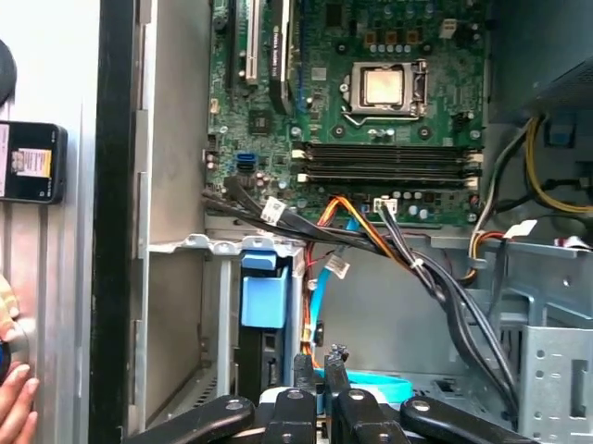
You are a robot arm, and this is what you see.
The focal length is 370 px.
gripper opening for the blue latch at pixel <264, 293> ... 23 mm
